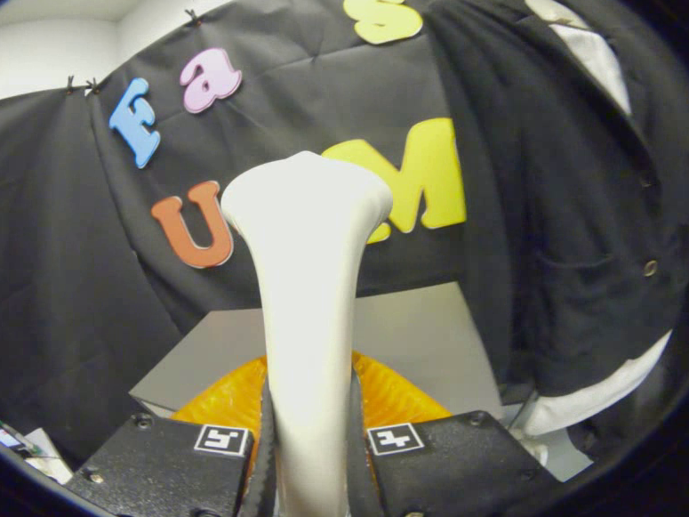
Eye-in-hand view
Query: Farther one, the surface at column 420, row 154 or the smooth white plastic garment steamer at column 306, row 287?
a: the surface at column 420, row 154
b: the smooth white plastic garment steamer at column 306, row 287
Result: a
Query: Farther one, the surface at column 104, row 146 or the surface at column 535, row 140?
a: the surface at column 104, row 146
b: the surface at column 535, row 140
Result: a
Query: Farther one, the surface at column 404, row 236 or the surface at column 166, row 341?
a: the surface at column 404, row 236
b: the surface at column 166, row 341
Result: b
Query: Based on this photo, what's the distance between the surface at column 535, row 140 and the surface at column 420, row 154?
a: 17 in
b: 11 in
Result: a
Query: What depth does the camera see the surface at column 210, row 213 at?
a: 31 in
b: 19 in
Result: a
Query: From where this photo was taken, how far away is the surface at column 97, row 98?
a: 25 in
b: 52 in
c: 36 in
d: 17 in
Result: a
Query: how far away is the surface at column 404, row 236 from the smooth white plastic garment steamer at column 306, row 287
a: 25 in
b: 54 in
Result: a
